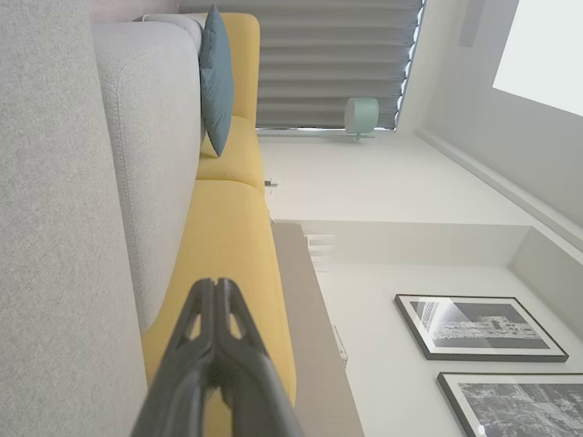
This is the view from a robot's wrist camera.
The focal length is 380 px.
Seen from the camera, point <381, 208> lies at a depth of 2.421 meters.
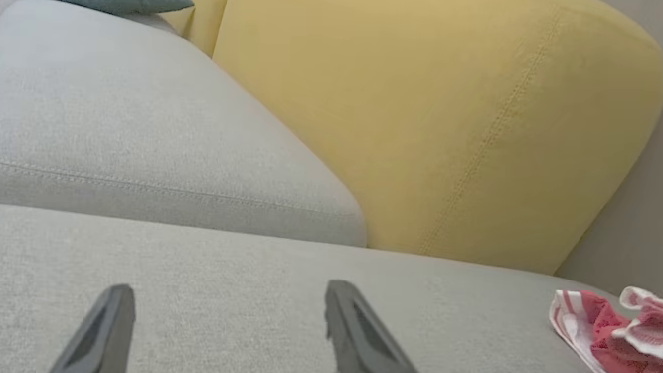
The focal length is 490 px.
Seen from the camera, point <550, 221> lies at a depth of 0.764 meters.
